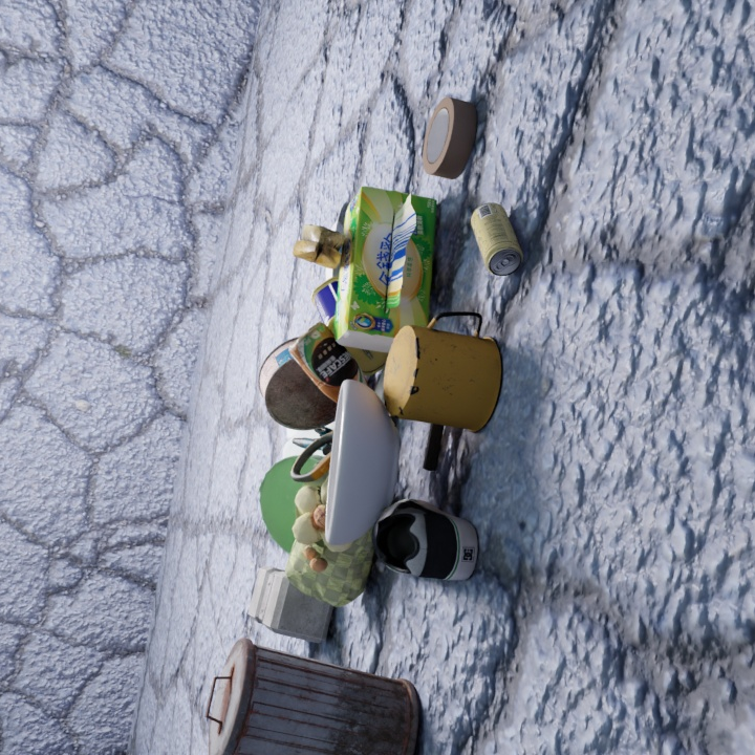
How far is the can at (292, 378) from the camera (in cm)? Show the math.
Edges: (276, 346), (326, 425)
Real size ≈ 12.7 cm
Size in pixels = √((326 − 276)² + (425 − 346)²) = 93 px
Focal length ≈ 960 px
Distance = focal length × real size ÷ size in pixels = 960 × 12.7 ÷ 93 = 131.1 cm
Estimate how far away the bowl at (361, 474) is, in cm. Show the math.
Edges: (361, 382), (342, 547)
Real size ≈ 17.7 cm
Size in pixels = √((361 − 342)² + (547 − 382)²) = 166 px
Distance = focal length × real size ÷ size in pixels = 960 × 17.7 ÷ 166 = 102.4 cm
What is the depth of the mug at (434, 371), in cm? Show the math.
Edges: (383, 372), (502, 371)
Real size ≈ 12.2 cm
Size in pixels = √((502 − 383)² + (372 − 371)²) = 119 px
Distance = focal length × real size ÷ size in pixels = 960 × 12.2 ÷ 119 = 98.4 cm
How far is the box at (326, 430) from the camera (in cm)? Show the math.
Edges: (284, 458), (378, 378)
Real size ≈ 18.0 cm
Size in pixels = √((378 − 284)² + (458 − 378)²) = 123 px
Distance = focal length × real size ÷ size in pixels = 960 × 18.0 ÷ 123 = 140.5 cm
